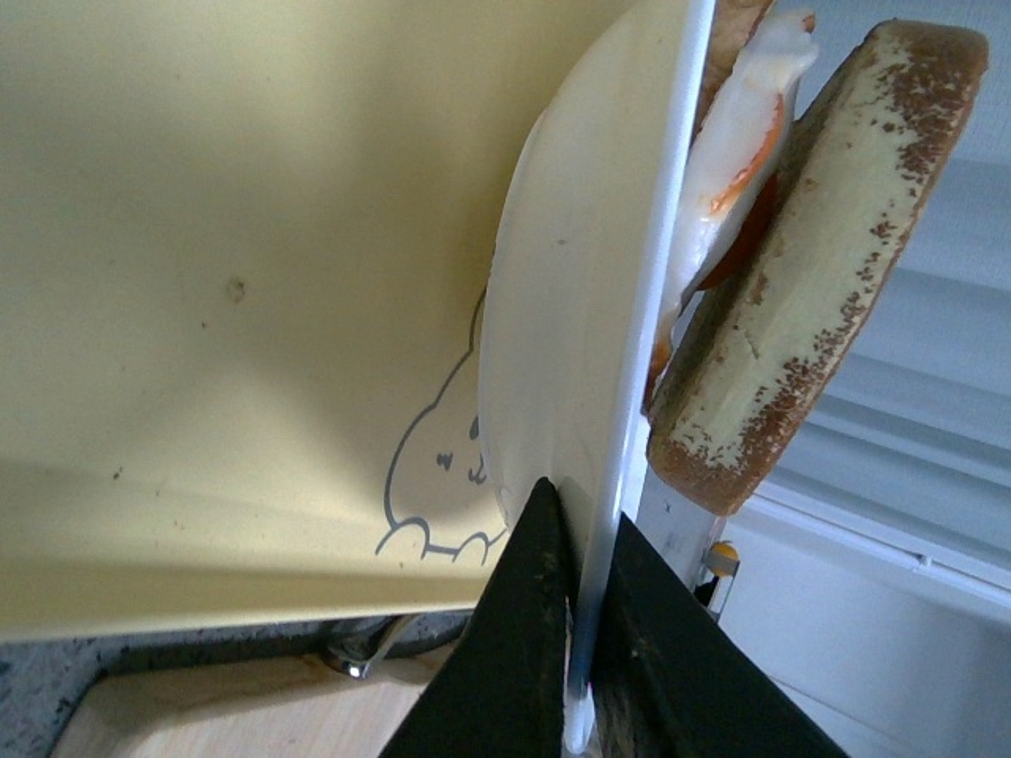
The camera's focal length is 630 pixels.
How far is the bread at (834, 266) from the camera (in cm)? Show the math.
Physical size ≈ 2.0 cm
Endpoints: (769, 232), (879, 291)
Apparent size = √((879 − 769)² + (291 − 232)²) = 125 px
Depth = focal length × physical size / apparent size = 630 × 2.0 / 125 = 10.1 cm
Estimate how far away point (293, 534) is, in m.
0.127
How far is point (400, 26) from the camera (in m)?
0.110
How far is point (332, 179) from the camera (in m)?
0.108
